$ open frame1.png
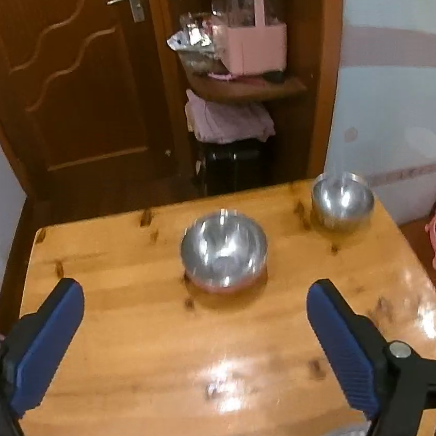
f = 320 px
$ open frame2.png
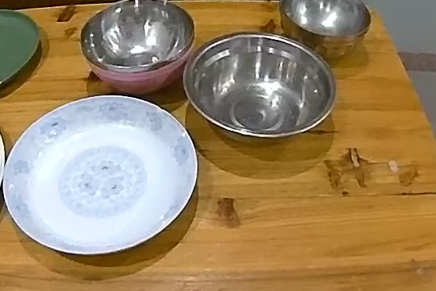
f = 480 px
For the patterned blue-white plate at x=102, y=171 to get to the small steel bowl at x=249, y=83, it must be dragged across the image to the right.
